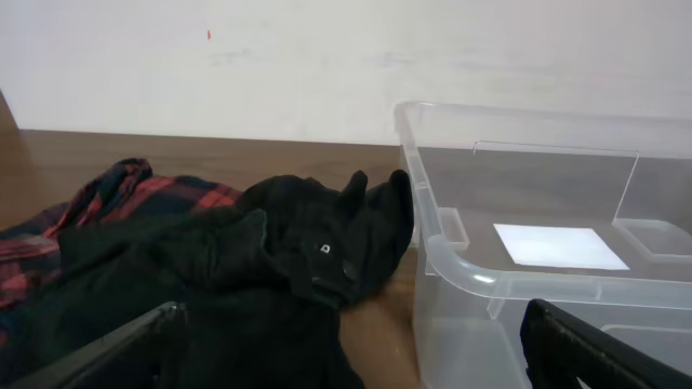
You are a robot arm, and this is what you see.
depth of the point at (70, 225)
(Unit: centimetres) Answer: about 33.3 cm
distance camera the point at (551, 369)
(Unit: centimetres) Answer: about 8.4 cm
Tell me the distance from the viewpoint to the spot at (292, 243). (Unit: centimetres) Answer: about 28.8 cm
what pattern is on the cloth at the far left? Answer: red and dark plaid
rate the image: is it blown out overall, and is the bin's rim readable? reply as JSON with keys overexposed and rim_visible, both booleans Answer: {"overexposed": false, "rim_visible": true}
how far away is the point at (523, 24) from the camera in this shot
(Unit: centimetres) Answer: about 53.0 cm
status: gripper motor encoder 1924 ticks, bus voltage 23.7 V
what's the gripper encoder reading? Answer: 1924 ticks
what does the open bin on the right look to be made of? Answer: clear plastic
